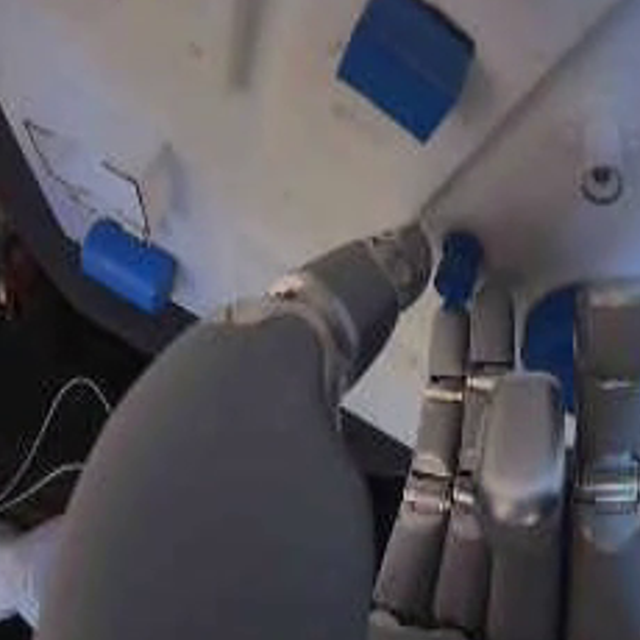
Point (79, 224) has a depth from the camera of 10.9 inches.
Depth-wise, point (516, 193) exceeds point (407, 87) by 1.3 inches.
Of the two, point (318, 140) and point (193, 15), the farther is point (318, 140).
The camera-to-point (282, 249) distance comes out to 7.1 inches.
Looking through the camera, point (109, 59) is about 4.7 inches away.
